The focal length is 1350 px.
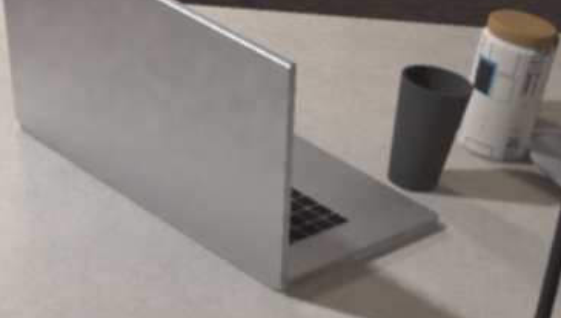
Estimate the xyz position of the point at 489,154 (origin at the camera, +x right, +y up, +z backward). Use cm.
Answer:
(22.5, 0.5, -144.5)

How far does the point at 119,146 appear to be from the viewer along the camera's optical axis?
47.24 inches

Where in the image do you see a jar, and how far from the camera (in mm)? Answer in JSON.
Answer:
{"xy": [507, 85], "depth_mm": 1411}

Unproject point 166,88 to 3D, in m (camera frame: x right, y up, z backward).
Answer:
(-0.092, 0.057, -1.114)

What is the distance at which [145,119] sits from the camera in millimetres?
1154

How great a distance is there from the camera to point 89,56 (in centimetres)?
117.3

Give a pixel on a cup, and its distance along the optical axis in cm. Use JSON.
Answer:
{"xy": [426, 125], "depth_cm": 130.6}

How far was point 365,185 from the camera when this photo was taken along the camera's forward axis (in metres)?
1.31

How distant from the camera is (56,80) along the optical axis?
4.026 feet

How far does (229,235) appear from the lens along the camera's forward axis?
113.8cm

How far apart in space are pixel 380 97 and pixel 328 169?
25.0 cm

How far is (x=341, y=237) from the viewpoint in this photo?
3.960 feet

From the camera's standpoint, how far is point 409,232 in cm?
124.7
